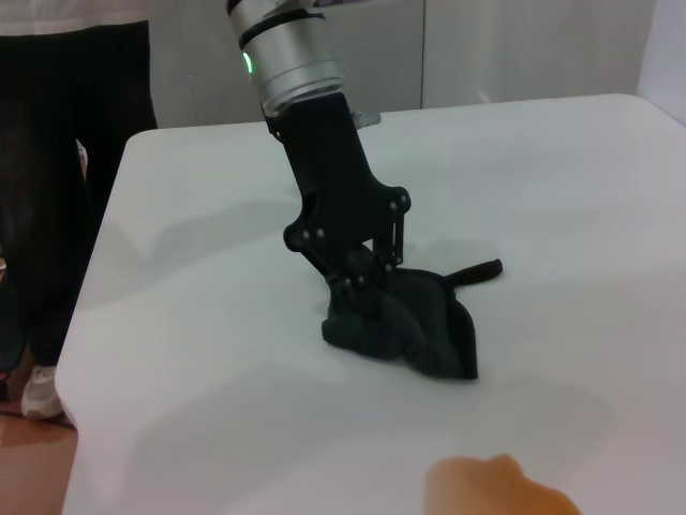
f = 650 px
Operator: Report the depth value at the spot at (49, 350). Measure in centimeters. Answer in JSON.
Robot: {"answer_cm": 126.9}
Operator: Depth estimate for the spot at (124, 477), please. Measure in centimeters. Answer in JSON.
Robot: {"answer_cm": 34.3}
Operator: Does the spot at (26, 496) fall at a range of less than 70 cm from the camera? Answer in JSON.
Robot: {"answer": false}
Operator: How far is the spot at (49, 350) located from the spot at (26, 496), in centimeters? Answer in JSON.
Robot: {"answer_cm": 26.9}
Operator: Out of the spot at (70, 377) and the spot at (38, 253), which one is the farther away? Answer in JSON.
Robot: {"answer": "spot at (38, 253)"}
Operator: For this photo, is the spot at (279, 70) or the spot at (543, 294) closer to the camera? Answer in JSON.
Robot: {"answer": "spot at (279, 70)"}
